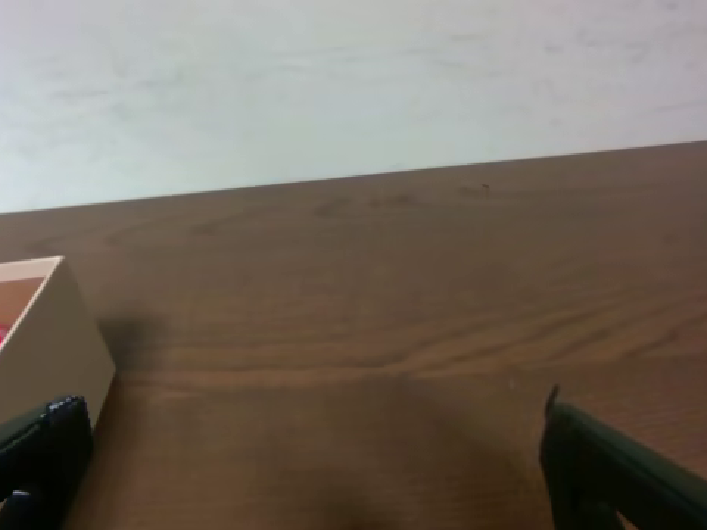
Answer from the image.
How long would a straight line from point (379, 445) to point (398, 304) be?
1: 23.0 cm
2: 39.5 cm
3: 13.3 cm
3
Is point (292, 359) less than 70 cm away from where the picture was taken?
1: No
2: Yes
2
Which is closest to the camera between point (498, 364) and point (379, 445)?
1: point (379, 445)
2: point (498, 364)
1
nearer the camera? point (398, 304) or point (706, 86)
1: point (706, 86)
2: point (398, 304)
2
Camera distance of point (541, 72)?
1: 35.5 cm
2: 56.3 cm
2
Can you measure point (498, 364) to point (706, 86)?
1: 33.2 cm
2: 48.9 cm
2
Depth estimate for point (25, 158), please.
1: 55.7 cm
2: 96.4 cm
1
